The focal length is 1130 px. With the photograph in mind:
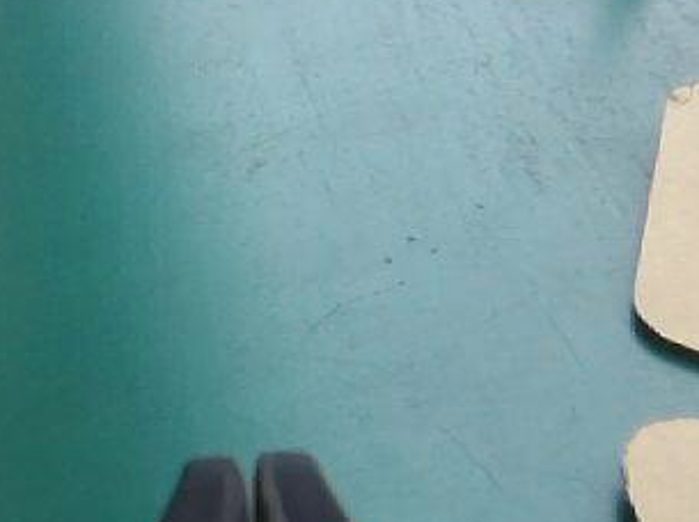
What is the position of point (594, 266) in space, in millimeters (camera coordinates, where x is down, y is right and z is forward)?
(2, 82, 394)

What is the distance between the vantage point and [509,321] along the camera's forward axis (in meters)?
0.377

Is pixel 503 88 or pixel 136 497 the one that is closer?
pixel 136 497

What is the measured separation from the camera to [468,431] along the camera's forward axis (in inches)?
13.57

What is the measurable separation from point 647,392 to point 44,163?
25.4 cm

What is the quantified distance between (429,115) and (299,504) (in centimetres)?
37.4

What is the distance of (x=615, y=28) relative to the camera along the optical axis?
504 mm

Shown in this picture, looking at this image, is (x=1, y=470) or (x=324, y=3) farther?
(x=324, y=3)

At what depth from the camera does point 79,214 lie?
0.436 m

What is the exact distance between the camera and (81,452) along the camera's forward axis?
0.347 m

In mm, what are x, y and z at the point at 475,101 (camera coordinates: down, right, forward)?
(-65, 51, 471)

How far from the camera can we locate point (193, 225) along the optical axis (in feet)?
1.397

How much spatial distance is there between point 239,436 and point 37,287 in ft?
0.354

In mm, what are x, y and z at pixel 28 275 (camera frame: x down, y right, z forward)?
(6, -119, 410)

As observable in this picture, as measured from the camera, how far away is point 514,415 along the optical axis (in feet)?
1.142

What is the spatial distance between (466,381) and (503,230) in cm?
7.3

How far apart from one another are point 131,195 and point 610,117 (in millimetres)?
190

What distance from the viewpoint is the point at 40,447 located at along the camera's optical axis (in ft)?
1.147

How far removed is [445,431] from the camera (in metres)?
0.345

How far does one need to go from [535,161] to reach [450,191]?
0.117ft

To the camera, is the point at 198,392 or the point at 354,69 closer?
the point at 198,392
